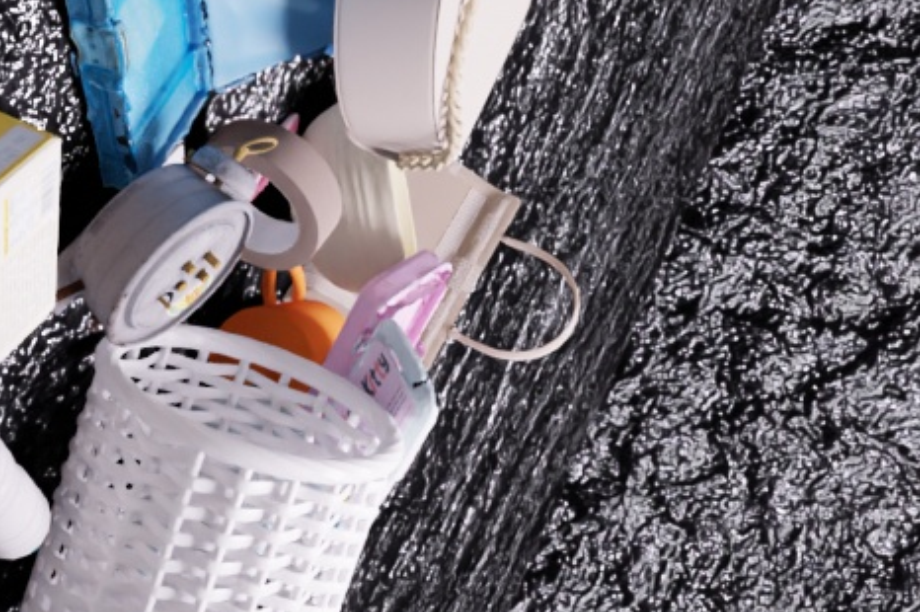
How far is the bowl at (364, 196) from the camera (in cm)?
124.9
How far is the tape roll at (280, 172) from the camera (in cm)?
109.8
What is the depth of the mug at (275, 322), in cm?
128.1
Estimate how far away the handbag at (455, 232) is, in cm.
137.5
